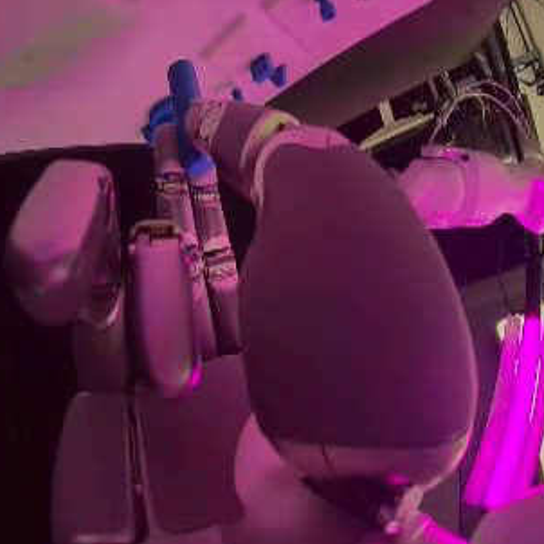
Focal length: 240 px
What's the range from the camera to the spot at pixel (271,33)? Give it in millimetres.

177 mm.

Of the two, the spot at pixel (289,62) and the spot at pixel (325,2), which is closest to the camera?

The spot at pixel (325,2).

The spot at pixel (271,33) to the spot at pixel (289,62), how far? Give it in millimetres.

69 mm.

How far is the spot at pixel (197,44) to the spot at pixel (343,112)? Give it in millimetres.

499 mm.

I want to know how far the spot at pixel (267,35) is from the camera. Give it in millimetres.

178 mm.

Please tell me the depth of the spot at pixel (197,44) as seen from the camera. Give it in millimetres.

159 mm.

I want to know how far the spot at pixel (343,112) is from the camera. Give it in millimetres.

553 mm.

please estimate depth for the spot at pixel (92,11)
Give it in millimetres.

83 mm.

